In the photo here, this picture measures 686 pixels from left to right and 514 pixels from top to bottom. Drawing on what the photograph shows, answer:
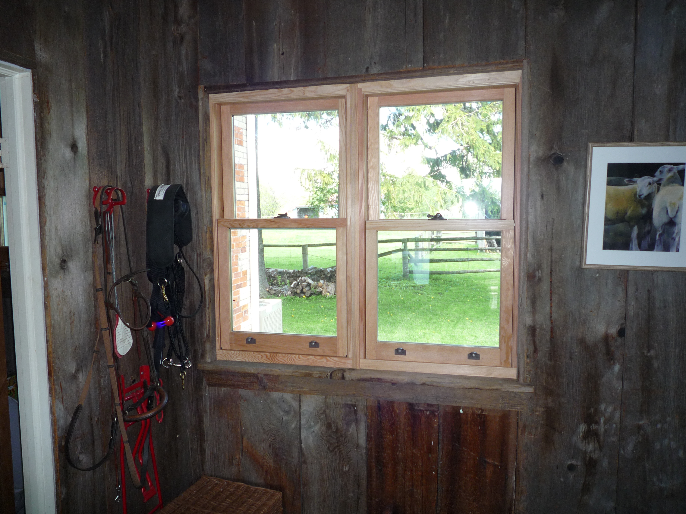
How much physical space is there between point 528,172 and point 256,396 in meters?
1.74

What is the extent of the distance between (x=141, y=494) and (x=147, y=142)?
1660mm

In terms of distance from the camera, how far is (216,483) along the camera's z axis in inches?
92.3

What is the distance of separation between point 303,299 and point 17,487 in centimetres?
155

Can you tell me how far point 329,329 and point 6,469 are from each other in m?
1.39

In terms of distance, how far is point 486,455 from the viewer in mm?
2123

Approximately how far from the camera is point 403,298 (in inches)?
87.4

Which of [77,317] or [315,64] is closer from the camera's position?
[77,317]

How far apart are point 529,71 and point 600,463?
177 centimetres

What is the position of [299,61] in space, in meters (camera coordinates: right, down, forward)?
(-0.21, -0.96, 2.20)

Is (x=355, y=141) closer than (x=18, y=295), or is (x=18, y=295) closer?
(x=18, y=295)

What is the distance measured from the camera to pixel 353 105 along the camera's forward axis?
2.18m

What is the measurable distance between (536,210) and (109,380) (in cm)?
200

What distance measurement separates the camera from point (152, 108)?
2.17 m

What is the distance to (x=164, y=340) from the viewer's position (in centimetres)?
213

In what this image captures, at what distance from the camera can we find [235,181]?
94.6 inches

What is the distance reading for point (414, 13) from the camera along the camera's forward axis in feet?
6.77

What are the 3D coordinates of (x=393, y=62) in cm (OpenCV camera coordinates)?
(23, -91, 209)

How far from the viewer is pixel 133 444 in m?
2.07

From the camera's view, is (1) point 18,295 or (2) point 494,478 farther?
(2) point 494,478

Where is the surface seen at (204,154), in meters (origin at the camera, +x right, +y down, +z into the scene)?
(-0.72, -0.53, 2.32)
